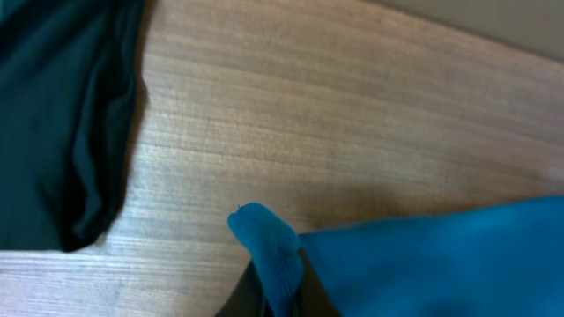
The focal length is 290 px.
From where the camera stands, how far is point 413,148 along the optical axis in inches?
10.43

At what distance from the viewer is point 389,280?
22.4cm

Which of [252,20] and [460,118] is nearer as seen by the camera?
[252,20]

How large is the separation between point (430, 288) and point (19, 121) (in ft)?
1.015

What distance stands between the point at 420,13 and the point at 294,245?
0.288 m

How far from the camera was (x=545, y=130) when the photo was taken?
301mm

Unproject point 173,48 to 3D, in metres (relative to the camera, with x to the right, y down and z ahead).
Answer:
(-0.089, -0.090, 0.233)

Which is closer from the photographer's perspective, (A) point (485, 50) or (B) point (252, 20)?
(B) point (252, 20)

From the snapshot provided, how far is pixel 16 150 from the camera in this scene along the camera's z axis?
0.161 m

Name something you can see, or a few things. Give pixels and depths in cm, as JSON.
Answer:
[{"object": "dark cloth", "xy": [61, 114], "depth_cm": 17.2}]

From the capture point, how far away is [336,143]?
0.819ft

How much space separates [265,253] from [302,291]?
18 millimetres

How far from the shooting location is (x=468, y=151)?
27.7 cm

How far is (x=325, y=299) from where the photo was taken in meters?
0.061

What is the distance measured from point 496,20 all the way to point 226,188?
0.297m

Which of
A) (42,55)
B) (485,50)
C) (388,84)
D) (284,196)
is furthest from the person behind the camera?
(485,50)

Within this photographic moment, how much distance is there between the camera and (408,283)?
0.228m

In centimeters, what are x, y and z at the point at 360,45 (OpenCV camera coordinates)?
(7.4, -10.8, 26.9)
